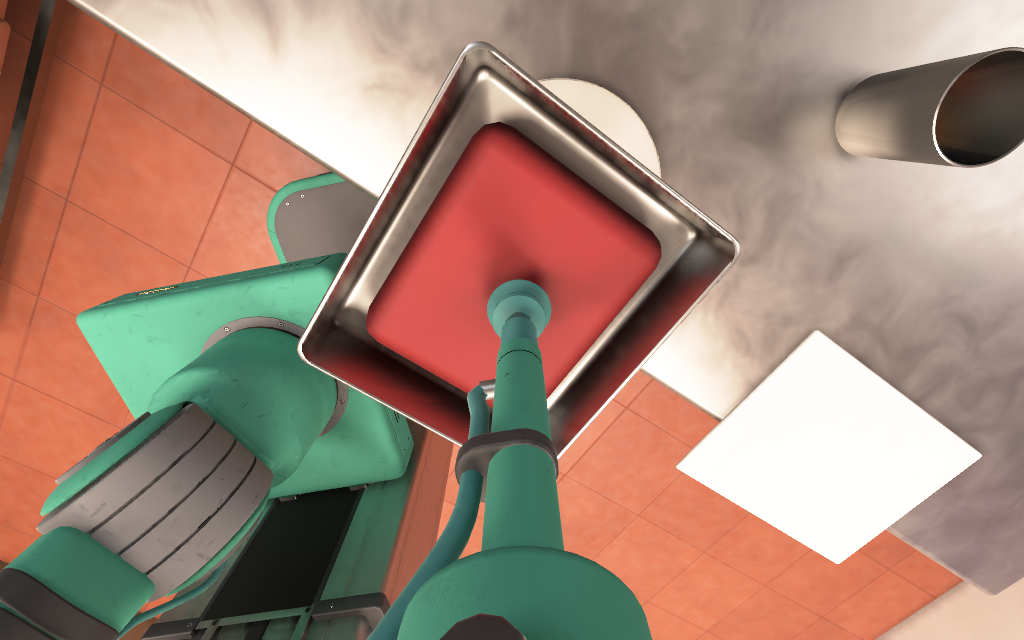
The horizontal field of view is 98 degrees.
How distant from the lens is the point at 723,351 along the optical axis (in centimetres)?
46.2

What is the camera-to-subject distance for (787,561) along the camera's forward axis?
1770 millimetres

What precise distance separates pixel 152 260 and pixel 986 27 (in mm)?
1692

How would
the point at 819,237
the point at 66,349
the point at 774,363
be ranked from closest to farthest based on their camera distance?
the point at 819,237, the point at 774,363, the point at 66,349

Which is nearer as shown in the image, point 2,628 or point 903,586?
point 2,628

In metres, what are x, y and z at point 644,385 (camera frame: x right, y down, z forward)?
(0.432, 0.213, 1.459)

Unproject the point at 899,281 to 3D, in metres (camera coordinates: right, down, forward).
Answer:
(0.376, -0.037, 0.435)

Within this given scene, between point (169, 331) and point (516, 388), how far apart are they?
531 mm

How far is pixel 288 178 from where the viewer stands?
3.954ft

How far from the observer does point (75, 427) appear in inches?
59.29

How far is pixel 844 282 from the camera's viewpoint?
1.426ft

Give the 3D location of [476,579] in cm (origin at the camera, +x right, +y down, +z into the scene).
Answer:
(-0.5, 4.0, 6.8)

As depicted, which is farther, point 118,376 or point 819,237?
point 118,376

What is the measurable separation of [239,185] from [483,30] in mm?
1125

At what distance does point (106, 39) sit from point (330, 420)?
4.004 ft

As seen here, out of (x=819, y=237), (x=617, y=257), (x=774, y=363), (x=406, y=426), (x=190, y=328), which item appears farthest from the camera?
(x=406, y=426)

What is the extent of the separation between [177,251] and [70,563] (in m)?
1.25

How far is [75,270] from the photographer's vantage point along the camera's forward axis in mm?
1298

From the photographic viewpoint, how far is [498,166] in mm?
215

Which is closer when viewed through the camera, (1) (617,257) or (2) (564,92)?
(1) (617,257)

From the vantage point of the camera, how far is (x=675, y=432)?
153.0cm

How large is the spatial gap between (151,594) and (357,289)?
27.4 centimetres

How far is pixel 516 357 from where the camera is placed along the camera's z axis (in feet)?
0.53
